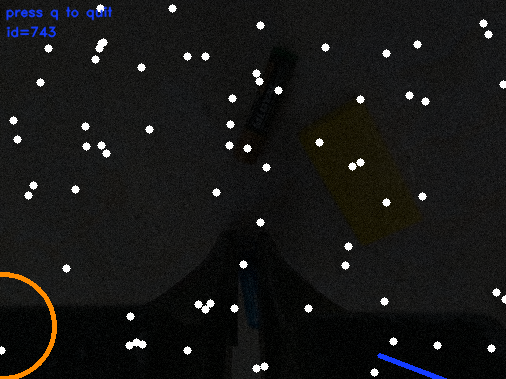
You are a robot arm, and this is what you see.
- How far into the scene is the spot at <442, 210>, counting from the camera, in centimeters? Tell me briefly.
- Roughly 13.4 centimetres from the viewpoint.
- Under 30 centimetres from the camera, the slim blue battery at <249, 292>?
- Yes
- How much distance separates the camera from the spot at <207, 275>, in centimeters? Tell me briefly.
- About 9.4 centimetres from the camera.
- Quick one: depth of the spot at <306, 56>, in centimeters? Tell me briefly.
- It's about 12.0 centimetres away.
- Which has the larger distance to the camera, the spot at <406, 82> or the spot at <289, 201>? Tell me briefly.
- The spot at <289, 201>, by depth.
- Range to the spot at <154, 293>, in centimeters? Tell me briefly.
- About 17.2 centimetres from the camera.
